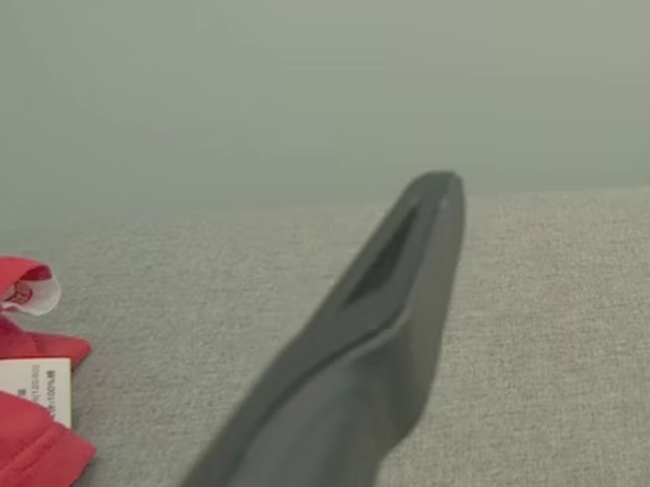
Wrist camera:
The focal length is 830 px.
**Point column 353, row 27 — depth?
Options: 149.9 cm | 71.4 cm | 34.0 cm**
71.4 cm

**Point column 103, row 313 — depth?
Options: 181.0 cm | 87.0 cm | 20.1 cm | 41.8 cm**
41.8 cm

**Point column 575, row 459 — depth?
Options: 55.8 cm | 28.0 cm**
28.0 cm

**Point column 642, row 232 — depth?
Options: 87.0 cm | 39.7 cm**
39.7 cm

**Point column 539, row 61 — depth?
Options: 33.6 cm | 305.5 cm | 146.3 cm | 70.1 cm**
70.1 cm

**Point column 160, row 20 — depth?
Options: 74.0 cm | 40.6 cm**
74.0 cm

